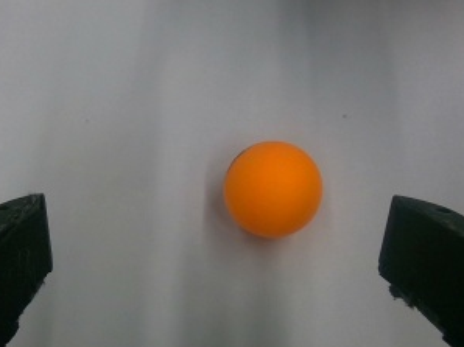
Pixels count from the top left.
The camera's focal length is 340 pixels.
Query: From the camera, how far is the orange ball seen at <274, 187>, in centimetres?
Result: 13cm
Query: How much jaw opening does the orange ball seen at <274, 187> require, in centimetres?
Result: 4cm
